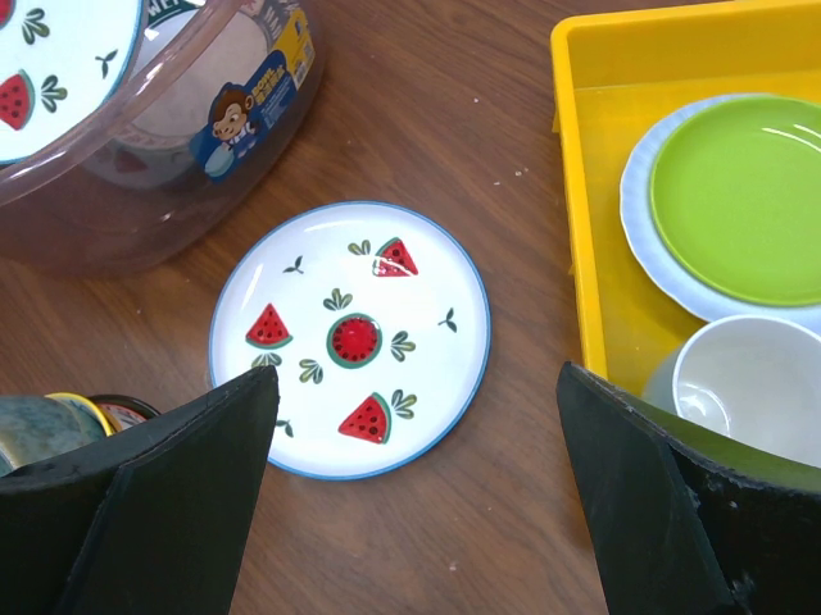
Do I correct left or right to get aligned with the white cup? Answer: right
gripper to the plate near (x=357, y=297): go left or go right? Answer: left
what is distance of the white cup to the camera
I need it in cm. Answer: 29.5
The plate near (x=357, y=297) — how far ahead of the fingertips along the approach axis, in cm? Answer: 17.2
